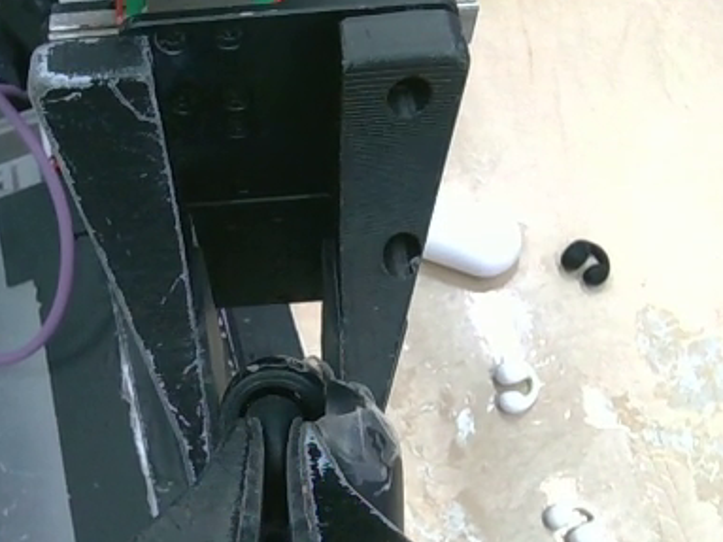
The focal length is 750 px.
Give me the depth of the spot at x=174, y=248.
Roughly 14 centimetres.
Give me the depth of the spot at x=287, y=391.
Roughly 15 centimetres.
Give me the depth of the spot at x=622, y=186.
Roughly 44 centimetres.
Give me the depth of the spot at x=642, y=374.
Roughly 40 centimetres.
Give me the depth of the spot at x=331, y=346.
Roughly 16 centimetres.
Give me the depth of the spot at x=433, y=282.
Roughly 43 centimetres.
